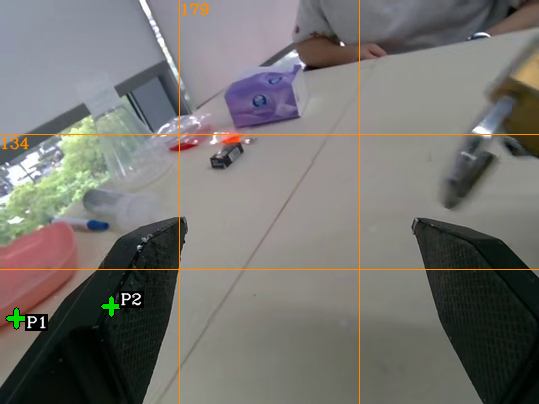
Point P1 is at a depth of 344 millimeters.
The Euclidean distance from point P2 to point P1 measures 385 millimeters.
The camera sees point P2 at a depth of 59 millimeters.
